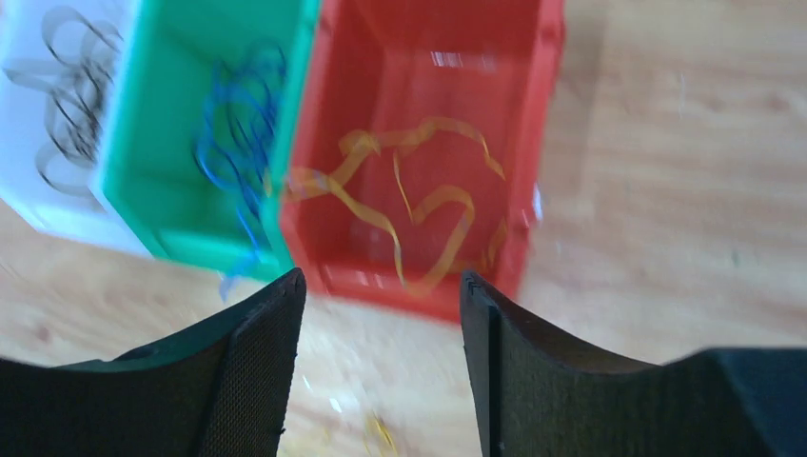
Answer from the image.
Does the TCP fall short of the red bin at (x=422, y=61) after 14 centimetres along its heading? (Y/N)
Y
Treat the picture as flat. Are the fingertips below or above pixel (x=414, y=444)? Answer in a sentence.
In the picture, the fingertips are above pixel (x=414, y=444).
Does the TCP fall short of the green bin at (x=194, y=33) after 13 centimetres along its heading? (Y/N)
Y
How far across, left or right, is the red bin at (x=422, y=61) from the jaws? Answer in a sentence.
The horizontal offset in the image from the tool tip to the red bin at (x=422, y=61) is 2.0 centimetres to the right.
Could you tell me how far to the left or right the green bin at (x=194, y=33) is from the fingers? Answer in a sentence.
In the left-right direction, the green bin at (x=194, y=33) is displaced from the claw by 13.2 centimetres to the left.
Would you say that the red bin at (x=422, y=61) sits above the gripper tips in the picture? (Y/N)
Y.
